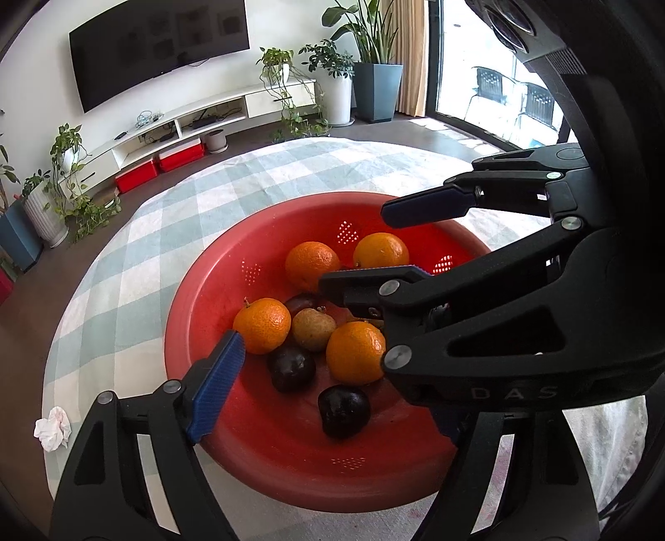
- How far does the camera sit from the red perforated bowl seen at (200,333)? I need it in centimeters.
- around 12.2 cm
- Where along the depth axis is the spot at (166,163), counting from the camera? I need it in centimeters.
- around 152.4 cm
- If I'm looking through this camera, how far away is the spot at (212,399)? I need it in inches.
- around 2.9 in
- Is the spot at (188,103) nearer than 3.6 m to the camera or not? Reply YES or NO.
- YES
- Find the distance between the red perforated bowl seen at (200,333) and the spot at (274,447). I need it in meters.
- around 0.069 m
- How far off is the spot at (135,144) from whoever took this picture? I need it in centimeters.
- around 140.4 cm
